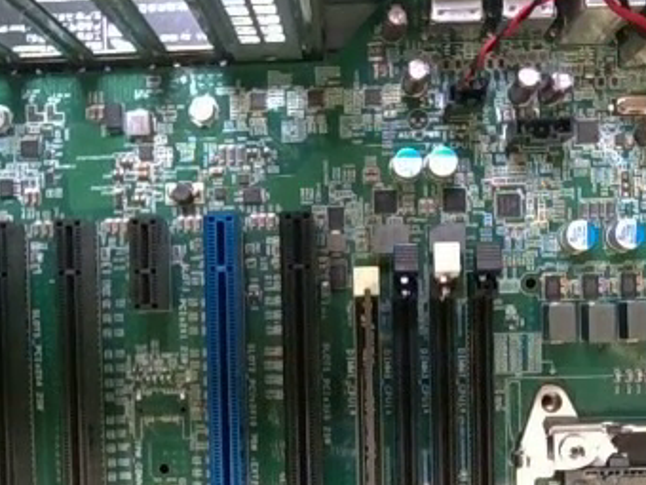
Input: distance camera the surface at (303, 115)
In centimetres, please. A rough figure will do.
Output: That's 21 centimetres.
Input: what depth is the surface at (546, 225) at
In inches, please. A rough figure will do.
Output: 8 inches.
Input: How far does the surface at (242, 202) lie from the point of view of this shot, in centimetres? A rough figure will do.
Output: The surface at (242, 202) sits about 21 centimetres away.
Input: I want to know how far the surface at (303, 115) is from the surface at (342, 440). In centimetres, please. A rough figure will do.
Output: Straight line: 9 centimetres.
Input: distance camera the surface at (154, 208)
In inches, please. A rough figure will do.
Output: I'd say 8 inches.
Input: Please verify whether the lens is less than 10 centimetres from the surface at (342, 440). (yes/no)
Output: no
